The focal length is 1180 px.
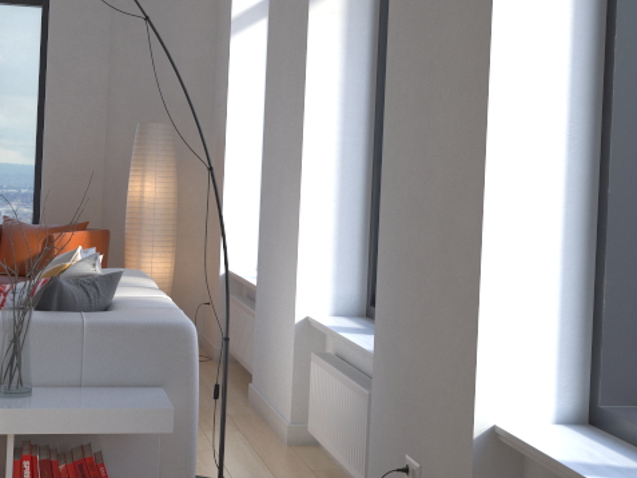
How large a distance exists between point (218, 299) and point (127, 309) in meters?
3.30

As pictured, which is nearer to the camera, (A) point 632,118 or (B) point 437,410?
(A) point 632,118

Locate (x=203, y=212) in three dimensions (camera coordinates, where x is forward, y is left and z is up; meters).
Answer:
(8.38, 0.81, 0.19)

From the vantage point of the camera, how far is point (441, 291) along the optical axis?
3.57 meters

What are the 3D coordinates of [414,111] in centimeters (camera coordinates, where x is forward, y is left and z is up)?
(386, -31, 42)

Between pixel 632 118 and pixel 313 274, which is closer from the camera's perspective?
pixel 632 118

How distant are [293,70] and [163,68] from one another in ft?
9.86

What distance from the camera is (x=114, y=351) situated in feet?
13.5

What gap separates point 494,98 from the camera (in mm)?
3234

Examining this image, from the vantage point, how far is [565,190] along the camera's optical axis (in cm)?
330

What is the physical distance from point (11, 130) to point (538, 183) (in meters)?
6.60

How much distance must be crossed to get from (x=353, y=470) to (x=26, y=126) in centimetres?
543

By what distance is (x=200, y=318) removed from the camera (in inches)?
331

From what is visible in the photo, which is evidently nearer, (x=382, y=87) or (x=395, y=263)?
(x=395, y=263)

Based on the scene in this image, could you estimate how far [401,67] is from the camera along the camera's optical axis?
4014mm

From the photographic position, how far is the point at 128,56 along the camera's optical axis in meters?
8.71

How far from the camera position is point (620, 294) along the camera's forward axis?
3297mm

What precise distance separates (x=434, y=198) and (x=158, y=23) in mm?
5338

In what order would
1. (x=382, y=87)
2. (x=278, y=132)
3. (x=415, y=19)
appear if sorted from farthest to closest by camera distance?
(x=278, y=132), (x=382, y=87), (x=415, y=19)

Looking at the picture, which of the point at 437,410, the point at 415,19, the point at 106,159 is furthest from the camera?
the point at 106,159

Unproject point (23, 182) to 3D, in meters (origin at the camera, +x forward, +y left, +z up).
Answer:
(9.18, 2.29, 0.44)

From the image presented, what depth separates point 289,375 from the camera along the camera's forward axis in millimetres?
5599

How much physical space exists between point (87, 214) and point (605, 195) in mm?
6110
